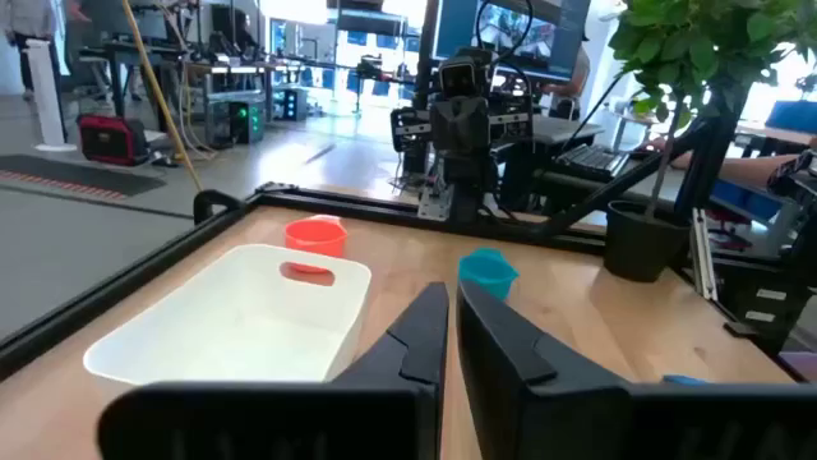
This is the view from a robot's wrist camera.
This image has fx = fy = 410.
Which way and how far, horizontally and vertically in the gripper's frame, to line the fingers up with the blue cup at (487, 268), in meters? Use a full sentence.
The alignment correction needed for the blue cup at (487, 268) in the end effector's frame is 0.085 meters to the right and 0.169 meters down.
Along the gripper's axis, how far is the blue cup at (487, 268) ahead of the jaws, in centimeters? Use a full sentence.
The forward distance from the fingertips along the gripper's axis to the blue cup at (487, 268) is 38.9 centimeters.
